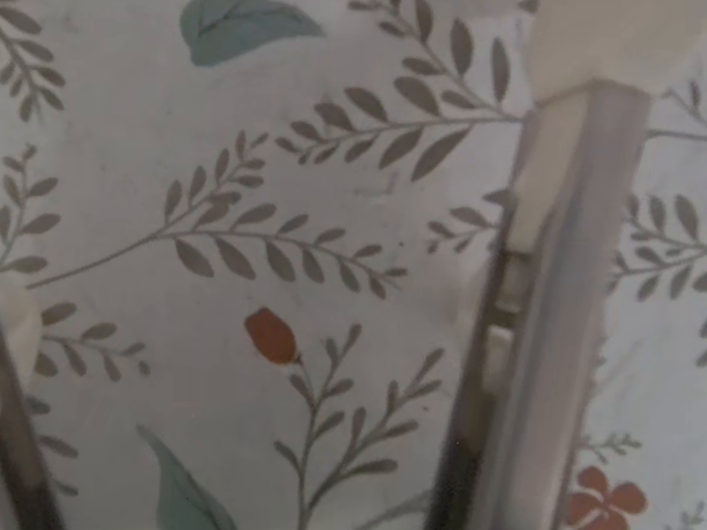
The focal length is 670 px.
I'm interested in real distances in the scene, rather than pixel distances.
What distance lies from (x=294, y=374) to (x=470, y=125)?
0.049 m

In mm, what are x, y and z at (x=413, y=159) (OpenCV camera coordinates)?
(9, -17, 116)

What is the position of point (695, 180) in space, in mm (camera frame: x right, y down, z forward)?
(57, -15, 129)

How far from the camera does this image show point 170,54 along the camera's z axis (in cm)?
10.4

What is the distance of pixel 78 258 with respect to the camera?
102mm

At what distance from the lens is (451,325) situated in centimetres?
11.9

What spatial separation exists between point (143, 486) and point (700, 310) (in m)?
0.100

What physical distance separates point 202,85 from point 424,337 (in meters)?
0.054

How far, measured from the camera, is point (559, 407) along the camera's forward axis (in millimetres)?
80

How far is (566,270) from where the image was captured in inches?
3.17

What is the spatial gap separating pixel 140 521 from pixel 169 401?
0.061 feet

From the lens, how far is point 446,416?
120 mm

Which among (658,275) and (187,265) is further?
(658,275)

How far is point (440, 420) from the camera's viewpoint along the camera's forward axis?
4.70 inches

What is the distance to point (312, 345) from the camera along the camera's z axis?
0.113 metres

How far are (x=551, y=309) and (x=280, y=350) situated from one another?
4.7 cm

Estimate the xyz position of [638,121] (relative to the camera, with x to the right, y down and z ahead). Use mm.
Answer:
(31, -16, 82)

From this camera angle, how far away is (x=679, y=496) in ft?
0.433
